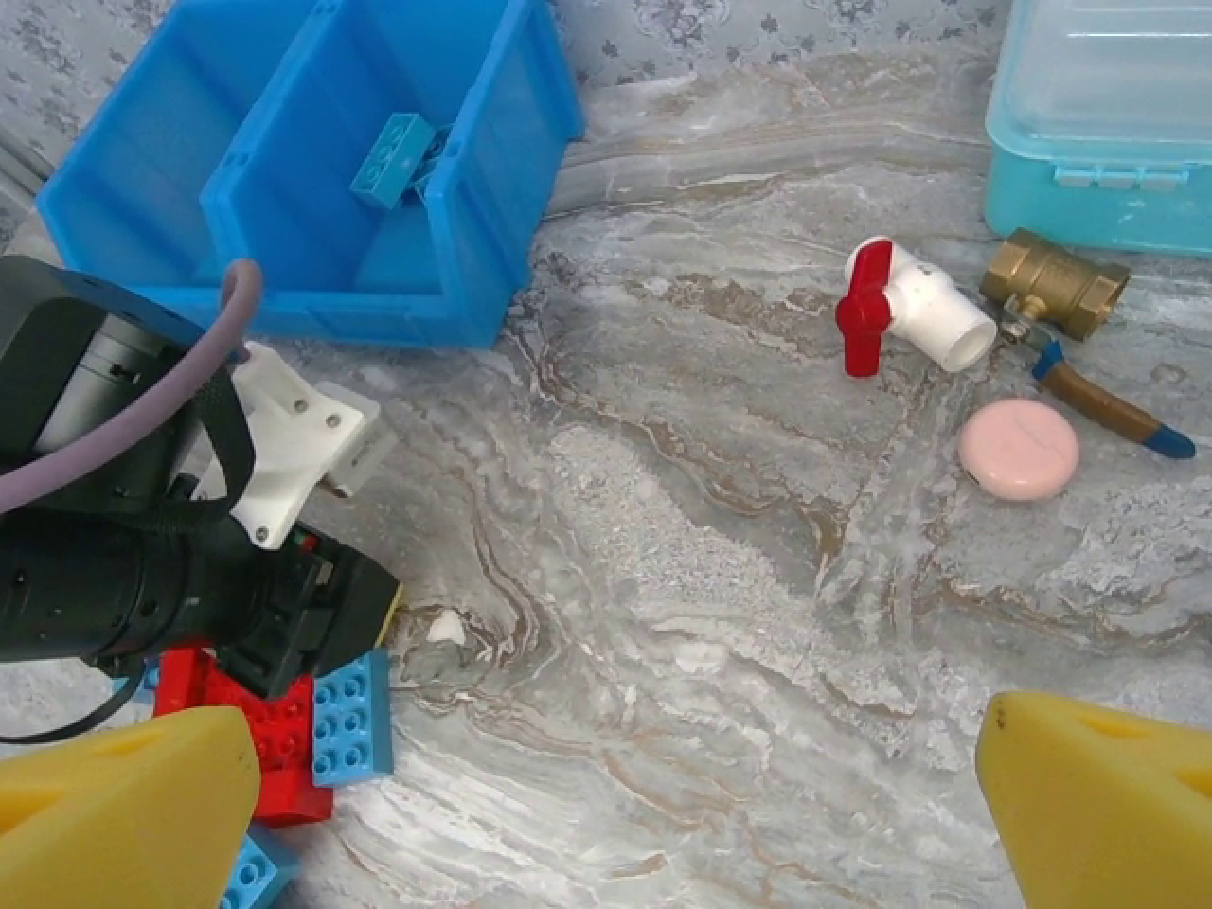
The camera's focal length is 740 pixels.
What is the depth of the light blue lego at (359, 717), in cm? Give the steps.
Real size ≈ 3.4 cm
Edges: (315, 720), (389, 716)
Size in the image = √((389 - 315)² + (720 - 716)²) = 74 px
Depth = focal length × real size / size in the image = 740 × 3.4 / 74 = 34.0 cm
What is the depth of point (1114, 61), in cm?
30.7
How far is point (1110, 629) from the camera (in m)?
0.308
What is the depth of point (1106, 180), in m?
0.333
